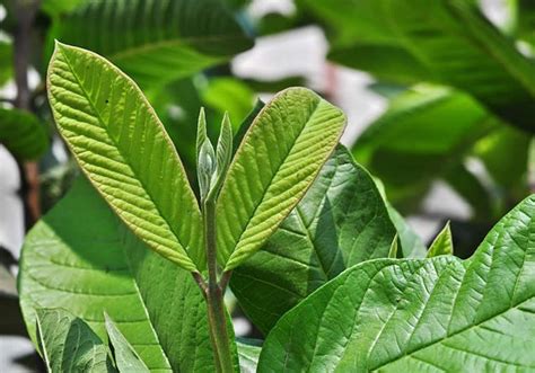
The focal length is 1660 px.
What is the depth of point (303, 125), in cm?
47.2
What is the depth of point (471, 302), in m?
0.456
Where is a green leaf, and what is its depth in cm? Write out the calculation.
Position in the image: (126, 153)
Opposite edges: (56, 45), (199, 268)
Size in the image = sqrt((199 - 56)^2 + (268 - 45)^2) = 265 px
True size: about 7.5 cm
Depth = focal length * true size / size in the image = 1660 * 7.5 / 265 = 47.0 cm
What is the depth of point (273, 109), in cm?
46.8
